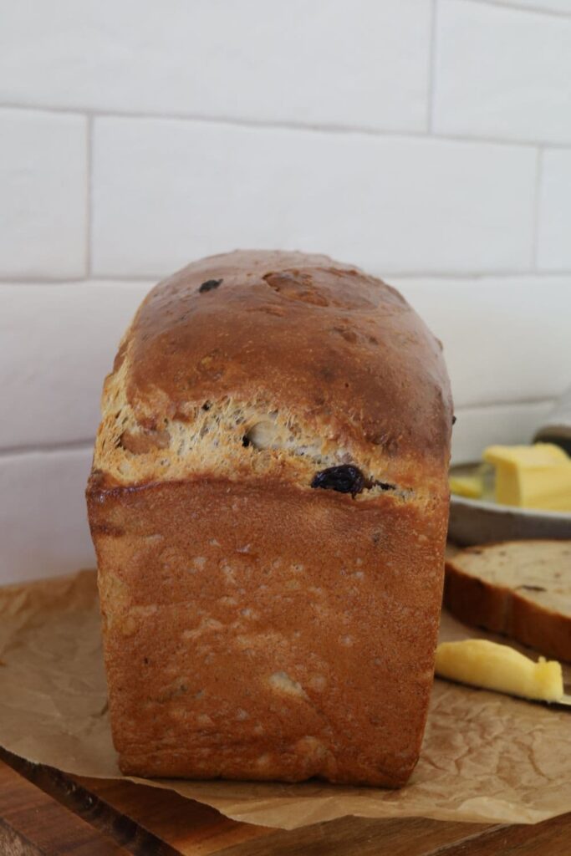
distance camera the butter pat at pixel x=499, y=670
Looks like 57.3 cm.
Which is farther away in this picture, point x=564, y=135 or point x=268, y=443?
Point x=564, y=135 lies farther out.
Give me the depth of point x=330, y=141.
It's roughly 72.2 cm from the lens.
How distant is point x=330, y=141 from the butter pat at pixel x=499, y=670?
Around 26.3 cm, point to point.
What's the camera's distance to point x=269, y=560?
Around 49.7 cm.
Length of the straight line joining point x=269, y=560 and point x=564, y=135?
About 40.6 cm apart.
